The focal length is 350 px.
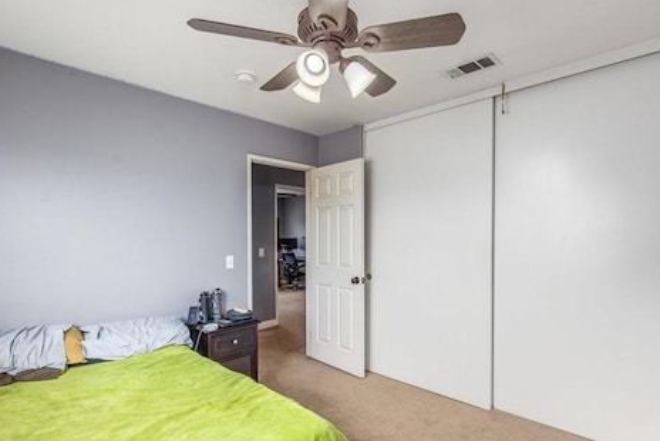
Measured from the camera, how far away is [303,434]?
1247 millimetres

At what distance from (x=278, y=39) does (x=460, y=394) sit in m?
2.78

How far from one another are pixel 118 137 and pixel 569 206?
317 cm

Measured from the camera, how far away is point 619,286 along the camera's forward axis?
7.02 ft

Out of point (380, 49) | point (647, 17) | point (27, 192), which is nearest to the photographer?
point (380, 49)

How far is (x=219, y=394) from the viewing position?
1628 mm

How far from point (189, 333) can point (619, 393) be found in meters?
2.88

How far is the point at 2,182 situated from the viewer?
2.15 metres

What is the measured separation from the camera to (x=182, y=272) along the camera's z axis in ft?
9.34

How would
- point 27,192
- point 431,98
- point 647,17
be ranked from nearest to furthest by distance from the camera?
point 647,17
point 27,192
point 431,98

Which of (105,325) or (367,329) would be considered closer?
(105,325)

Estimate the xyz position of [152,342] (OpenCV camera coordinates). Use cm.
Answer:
(-116, 80, 227)

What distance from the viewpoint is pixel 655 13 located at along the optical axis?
186cm

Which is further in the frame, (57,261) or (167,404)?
(57,261)

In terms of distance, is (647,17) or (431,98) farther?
(431,98)

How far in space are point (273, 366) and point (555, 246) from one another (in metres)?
2.72

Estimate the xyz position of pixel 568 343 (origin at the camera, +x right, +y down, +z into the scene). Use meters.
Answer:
(1.61, 0.84, 2.30)

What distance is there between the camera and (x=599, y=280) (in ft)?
7.24

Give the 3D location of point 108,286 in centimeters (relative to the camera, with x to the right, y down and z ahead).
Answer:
(-155, 47, 247)

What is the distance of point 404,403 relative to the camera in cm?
271

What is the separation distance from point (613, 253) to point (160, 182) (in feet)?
10.4

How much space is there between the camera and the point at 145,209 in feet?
8.81

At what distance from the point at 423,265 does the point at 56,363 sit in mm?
2619
